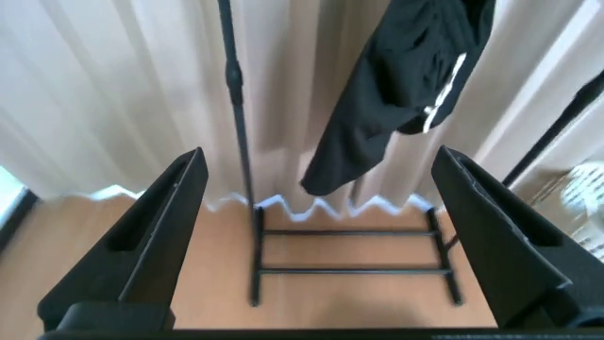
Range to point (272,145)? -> 111.1 cm.
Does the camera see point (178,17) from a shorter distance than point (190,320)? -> Yes.
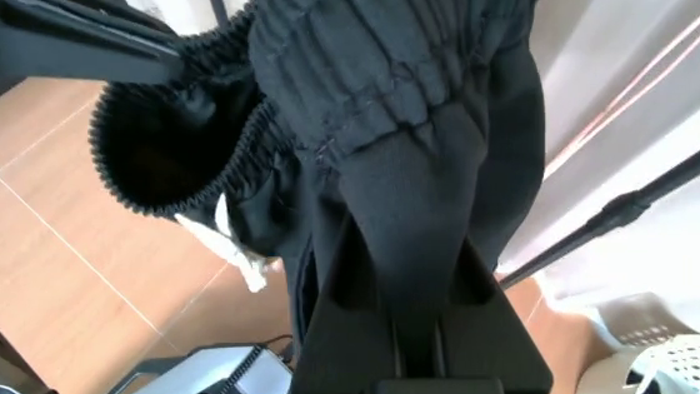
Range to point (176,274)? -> 122.0 cm.
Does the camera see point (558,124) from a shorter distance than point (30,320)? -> Yes.
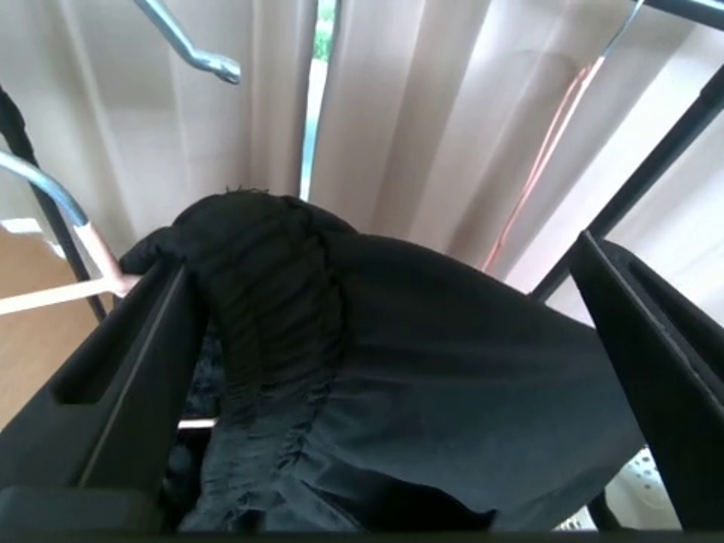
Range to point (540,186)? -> 66.9 cm.
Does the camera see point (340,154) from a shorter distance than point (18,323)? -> Yes.
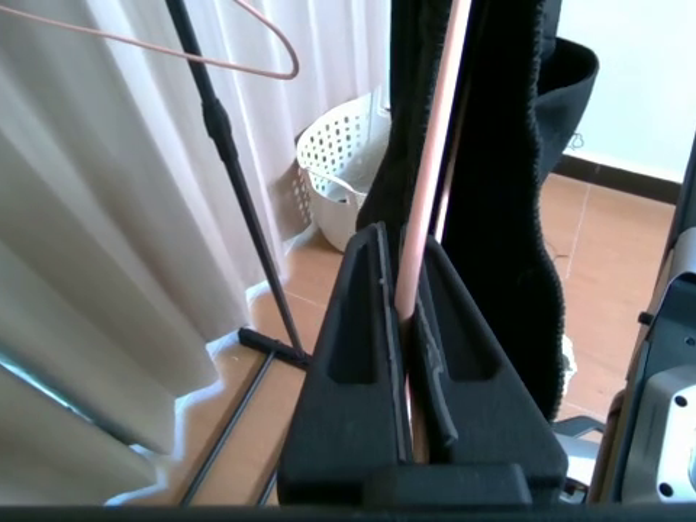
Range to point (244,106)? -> 105.5 cm.
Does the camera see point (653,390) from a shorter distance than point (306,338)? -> Yes.
